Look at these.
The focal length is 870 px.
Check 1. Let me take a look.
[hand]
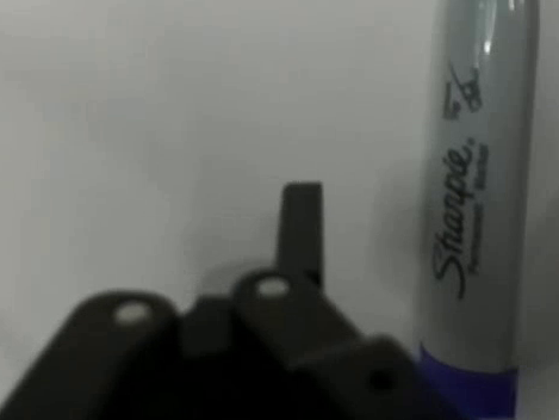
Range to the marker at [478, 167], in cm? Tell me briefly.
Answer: 17.0 cm, roughly.
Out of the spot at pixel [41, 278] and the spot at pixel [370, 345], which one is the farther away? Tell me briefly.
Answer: The farther one is the spot at pixel [41, 278].
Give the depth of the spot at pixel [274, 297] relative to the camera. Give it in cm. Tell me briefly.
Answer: I'd estimate 12.2 cm.
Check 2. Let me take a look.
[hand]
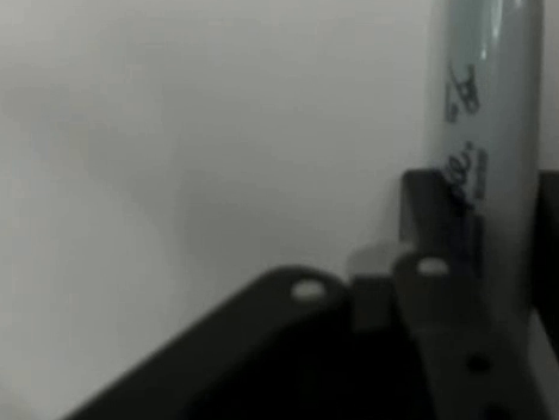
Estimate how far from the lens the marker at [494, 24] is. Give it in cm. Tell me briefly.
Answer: That's 15.0 cm.
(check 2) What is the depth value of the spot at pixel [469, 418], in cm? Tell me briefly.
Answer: That's 9.0 cm.
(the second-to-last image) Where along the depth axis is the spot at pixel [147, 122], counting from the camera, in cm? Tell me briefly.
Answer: Maybe 18.4 cm.
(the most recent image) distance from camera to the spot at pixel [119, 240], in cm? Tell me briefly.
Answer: The spot at pixel [119, 240] sits about 17.6 cm away.
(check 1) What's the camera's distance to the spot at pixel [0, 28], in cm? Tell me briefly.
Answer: Estimated at 17.8 cm.
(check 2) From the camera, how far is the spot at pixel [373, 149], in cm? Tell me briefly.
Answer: 17.1 cm, roughly.
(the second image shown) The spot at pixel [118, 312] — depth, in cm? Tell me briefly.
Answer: Estimated at 18.1 cm.
